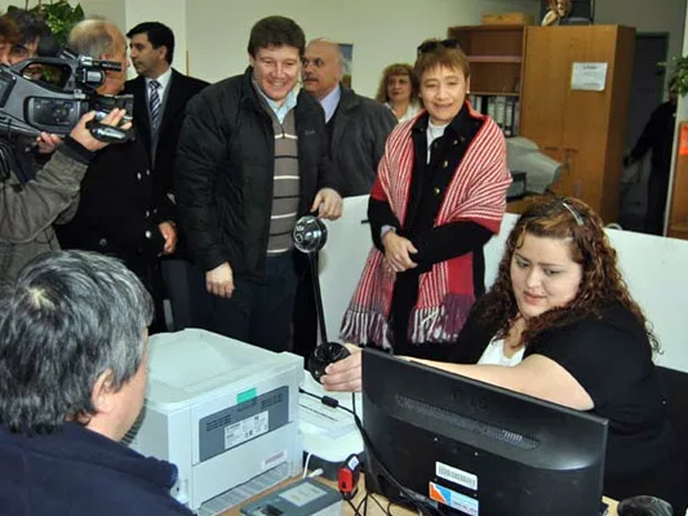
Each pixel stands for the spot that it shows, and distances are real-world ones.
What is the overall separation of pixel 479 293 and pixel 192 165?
1.03 m

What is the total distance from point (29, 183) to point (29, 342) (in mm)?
1218

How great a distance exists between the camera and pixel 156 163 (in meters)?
3.27

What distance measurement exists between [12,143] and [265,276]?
97cm

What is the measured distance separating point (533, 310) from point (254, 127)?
129cm

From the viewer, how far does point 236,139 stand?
106 inches

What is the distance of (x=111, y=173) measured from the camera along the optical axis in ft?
8.69

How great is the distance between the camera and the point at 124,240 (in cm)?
268

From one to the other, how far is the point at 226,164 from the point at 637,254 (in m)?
1.43

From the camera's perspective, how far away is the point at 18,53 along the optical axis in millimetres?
2429

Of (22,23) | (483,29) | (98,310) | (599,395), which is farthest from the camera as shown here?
(483,29)

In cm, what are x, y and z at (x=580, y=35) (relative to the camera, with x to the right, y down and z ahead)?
(189, -178, 645)

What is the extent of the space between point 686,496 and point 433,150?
1312mm

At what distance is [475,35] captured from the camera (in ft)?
24.3

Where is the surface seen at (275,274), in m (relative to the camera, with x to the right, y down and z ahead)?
(-0.24, 0.06, 2.85)

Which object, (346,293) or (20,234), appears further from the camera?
(346,293)

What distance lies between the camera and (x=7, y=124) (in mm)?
2131

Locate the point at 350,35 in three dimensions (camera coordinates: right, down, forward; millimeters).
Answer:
(49, -1703, 6187)

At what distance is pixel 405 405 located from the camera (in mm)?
1340

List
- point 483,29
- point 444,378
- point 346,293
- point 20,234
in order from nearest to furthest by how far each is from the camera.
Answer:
point 444,378 < point 20,234 < point 346,293 < point 483,29

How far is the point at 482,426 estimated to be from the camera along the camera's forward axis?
1232 millimetres

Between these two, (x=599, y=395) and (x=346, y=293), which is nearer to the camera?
(x=599, y=395)

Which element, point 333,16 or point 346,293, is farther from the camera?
point 333,16
